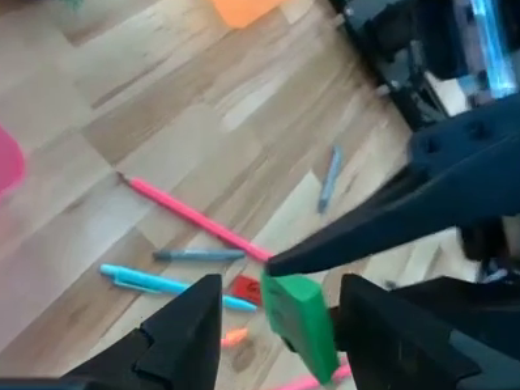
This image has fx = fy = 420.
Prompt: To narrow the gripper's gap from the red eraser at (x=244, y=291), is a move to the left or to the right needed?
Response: left

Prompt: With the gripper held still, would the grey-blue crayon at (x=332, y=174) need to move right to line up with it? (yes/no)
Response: no

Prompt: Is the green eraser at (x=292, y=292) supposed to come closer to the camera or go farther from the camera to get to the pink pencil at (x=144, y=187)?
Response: farther

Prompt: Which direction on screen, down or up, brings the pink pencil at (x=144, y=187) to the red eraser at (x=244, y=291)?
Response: down

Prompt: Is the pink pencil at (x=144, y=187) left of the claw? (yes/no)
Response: yes

